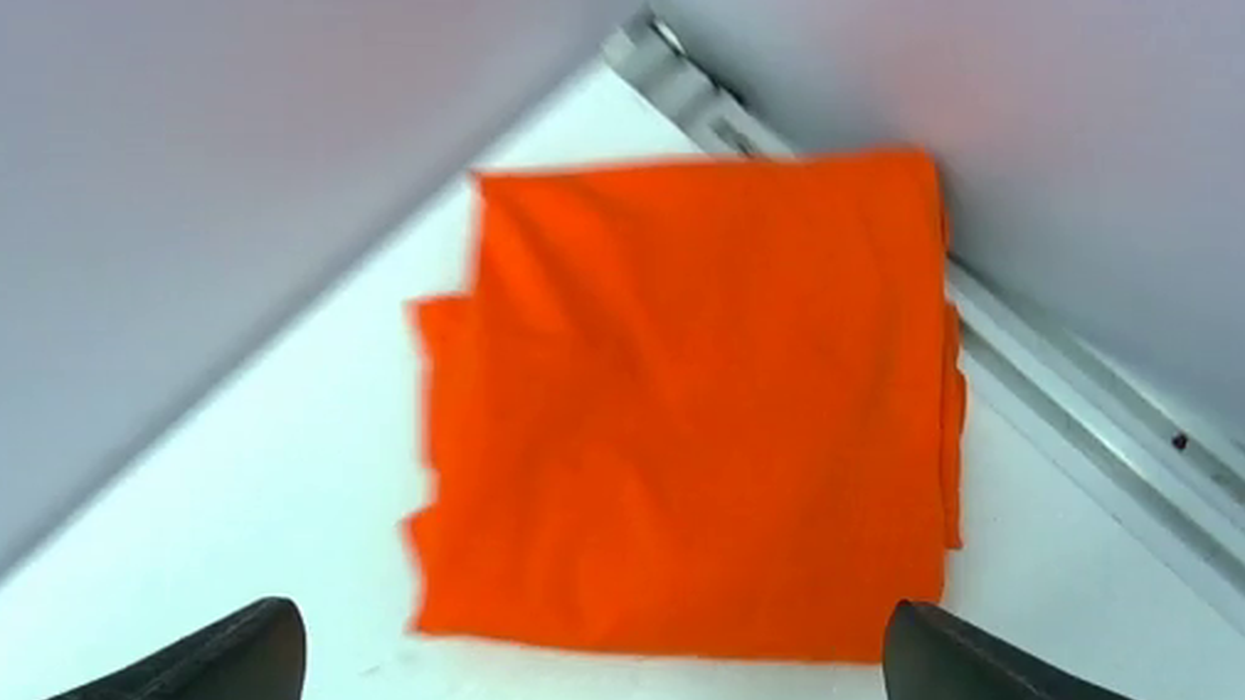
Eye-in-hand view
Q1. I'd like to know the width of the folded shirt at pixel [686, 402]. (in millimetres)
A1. 234 millimetres

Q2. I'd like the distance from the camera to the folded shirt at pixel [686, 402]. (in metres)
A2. 0.411 metres

